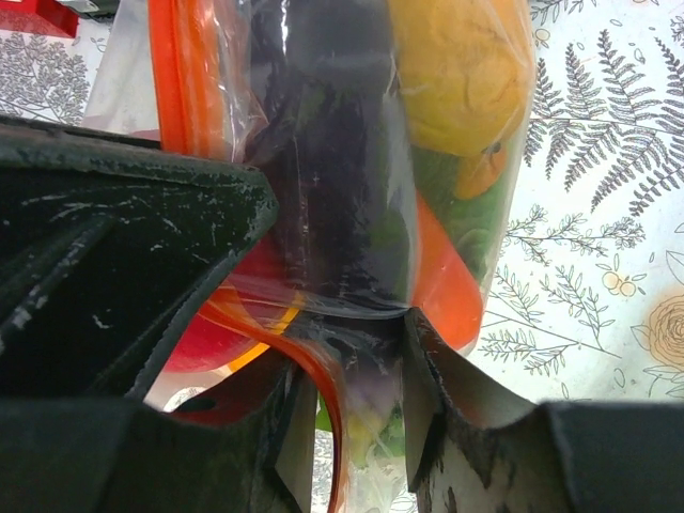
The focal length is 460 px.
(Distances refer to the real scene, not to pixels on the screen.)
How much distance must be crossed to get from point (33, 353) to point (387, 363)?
0.282 feet

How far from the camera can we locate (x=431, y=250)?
13.1 centimetres

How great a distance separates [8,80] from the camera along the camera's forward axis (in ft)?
1.028

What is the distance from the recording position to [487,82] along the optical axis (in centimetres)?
11.9

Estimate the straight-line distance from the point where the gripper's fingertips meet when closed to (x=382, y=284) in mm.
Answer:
31

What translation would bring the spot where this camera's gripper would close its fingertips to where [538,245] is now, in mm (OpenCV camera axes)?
(105, -26, 108)

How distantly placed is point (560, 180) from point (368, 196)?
190mm

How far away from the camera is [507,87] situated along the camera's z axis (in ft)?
0.403

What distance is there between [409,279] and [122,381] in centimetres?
7.5

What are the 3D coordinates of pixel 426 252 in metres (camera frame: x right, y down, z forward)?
(0.024, -0.001, 0.130)

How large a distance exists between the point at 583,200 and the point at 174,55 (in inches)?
9.21

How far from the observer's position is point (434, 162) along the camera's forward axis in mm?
121

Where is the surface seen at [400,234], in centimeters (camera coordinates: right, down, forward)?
(1.5, -0.6, 11.8)

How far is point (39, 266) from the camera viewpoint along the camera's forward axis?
6.4cm

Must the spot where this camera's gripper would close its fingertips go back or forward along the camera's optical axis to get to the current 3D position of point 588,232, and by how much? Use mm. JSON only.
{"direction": "forward", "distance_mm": 104}

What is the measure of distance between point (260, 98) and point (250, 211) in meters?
0.024

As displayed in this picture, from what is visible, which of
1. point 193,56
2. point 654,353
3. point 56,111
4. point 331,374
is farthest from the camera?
point 56,111

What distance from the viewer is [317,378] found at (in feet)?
0.372

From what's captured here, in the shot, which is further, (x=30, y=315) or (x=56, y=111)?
(x=56, y=111)

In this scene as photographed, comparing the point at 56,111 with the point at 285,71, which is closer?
the point at 285,71

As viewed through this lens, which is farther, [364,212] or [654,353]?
[654,353]

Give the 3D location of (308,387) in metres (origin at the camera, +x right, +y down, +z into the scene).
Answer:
(-0.007, 0.029, 0.104)

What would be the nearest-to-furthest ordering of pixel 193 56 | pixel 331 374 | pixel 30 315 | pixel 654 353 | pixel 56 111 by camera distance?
pixel 30 315
pixel 193 56
pixel 331 374
pixel 654 353
pixel 56 111

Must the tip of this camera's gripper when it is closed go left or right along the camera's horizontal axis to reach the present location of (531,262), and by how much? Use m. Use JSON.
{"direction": "right", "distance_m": 0.102}

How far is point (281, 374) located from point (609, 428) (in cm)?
6.8

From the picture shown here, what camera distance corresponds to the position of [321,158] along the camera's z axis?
0.337 feet

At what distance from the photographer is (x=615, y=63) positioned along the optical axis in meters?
0.252
